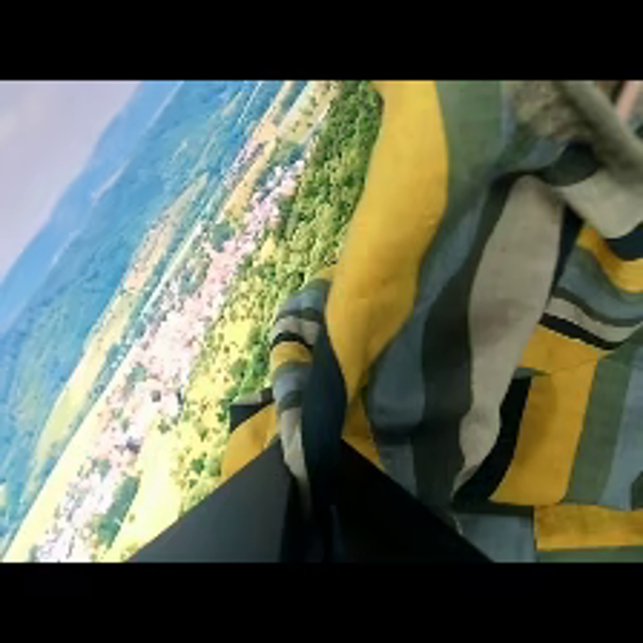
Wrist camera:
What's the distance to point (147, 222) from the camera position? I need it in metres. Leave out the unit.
0.500
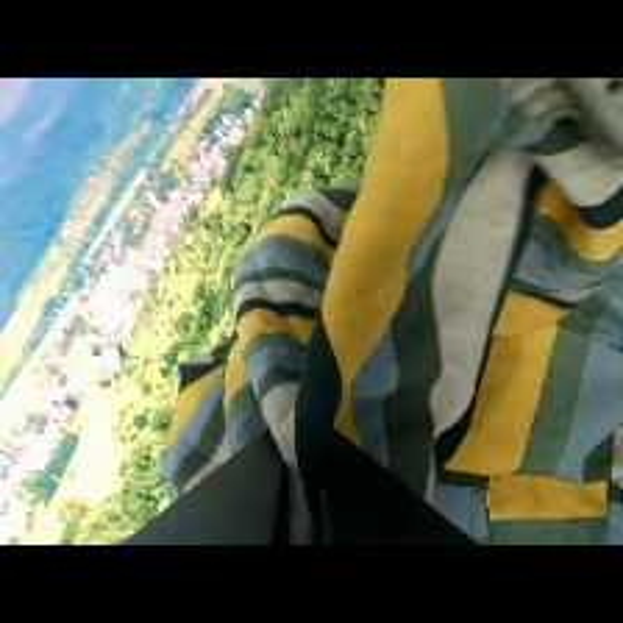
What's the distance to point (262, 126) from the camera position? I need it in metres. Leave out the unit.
0.449
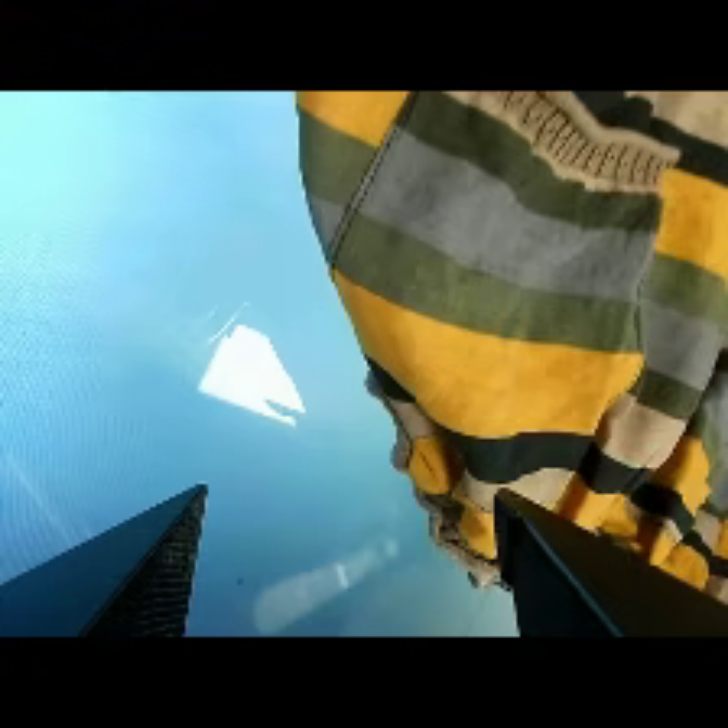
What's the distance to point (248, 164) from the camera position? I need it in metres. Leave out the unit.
0.223
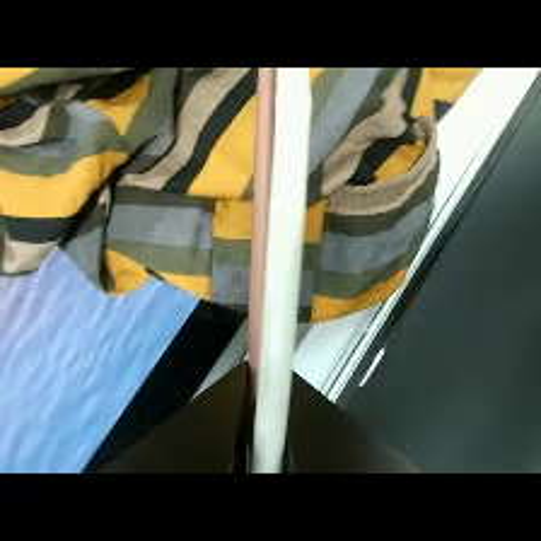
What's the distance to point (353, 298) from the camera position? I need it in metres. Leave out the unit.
0.362
